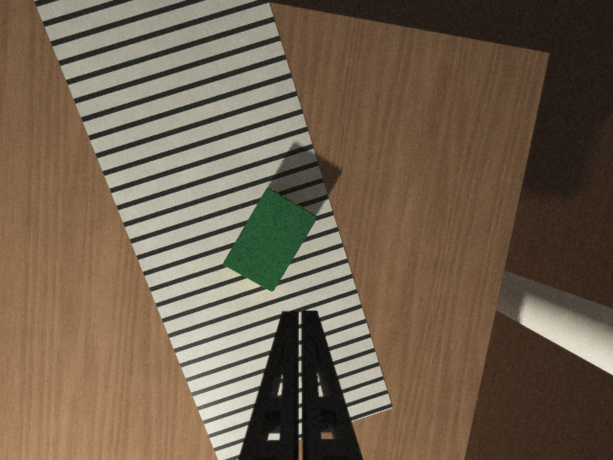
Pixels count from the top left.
Input: Is the sponge located at 270,240 or the point at 591,269 the nearer one? Use a full sentence.
Output: Of the two, the sponge located at 270,240 and the point at 591,269, the one nearest the camera is the sponge located at 270,240.
Input: Is the point at 69,263 or the point at 592,41 the nearer one? Use a full sentence.
Output: Of the two, the point at 69,263 and the point at 592,41, the one nearest the camera is the point at 69,263.
Input: I'd like the distance from the camera to the point at 75,272. Use a full sentence.
Output: The point at 75,272 appears at a camera distance of 14.4 inches.
Input: From this vantage point, how far off is the point at 155,4? Use a full sentence.
Output: Along the camera's viewing axis, the point at 155,4 is 13.2 inches out.
